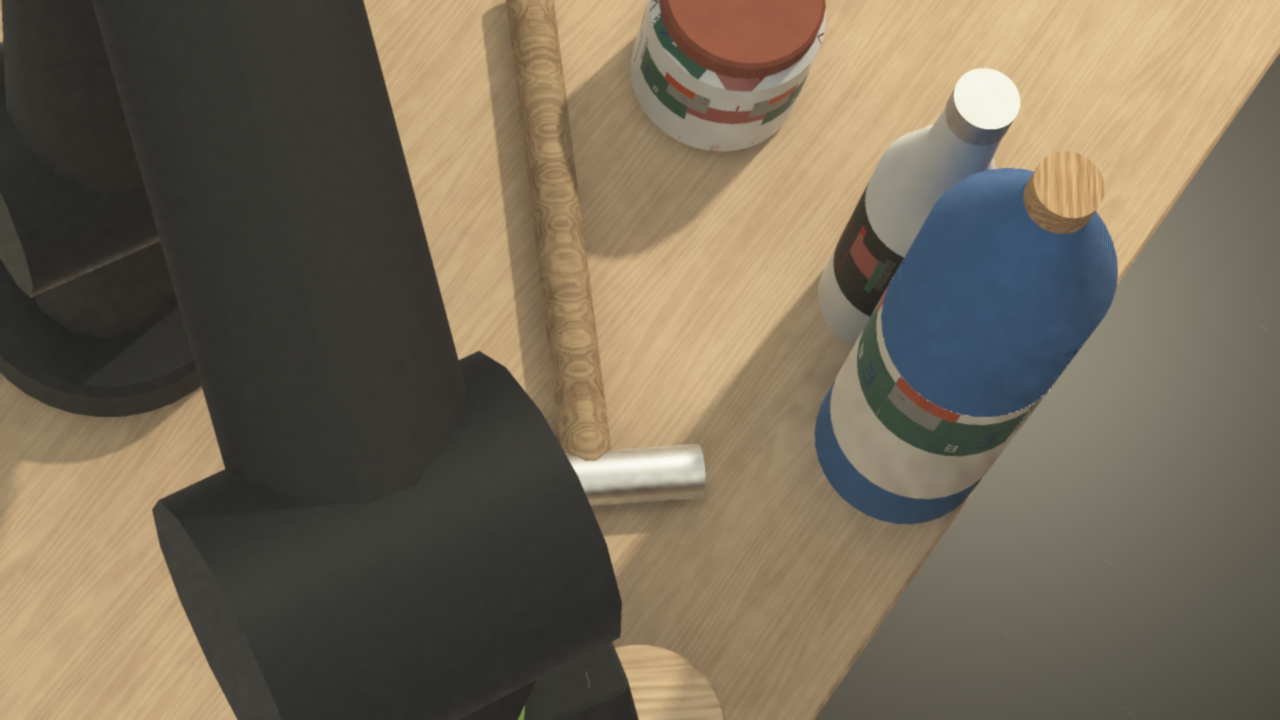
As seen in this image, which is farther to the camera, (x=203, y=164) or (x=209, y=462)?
(x=209, y=462)

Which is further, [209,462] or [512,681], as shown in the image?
[209,462]

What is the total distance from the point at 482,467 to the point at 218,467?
54.6 centimetres

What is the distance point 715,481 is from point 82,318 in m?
0.320

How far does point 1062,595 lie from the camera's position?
2164mm

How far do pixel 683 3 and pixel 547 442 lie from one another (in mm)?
576

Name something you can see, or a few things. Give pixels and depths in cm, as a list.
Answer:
- hammer (573, 286): 148.6 cm

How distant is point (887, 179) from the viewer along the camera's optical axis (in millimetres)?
1395

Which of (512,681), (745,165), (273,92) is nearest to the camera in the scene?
(273,92)

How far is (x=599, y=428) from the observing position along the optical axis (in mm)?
1462

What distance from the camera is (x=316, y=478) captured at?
0.919 m

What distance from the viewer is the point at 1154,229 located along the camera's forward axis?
1.574 meters

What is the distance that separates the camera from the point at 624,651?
1.338 meters

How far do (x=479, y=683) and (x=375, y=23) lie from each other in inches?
26.66

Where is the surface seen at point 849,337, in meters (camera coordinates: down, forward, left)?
(-0.011, 1.517, -0.106)

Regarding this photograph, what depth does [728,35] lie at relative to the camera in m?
1.470

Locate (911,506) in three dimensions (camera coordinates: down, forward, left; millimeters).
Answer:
(72, 1466, -133)

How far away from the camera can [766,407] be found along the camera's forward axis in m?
1.504
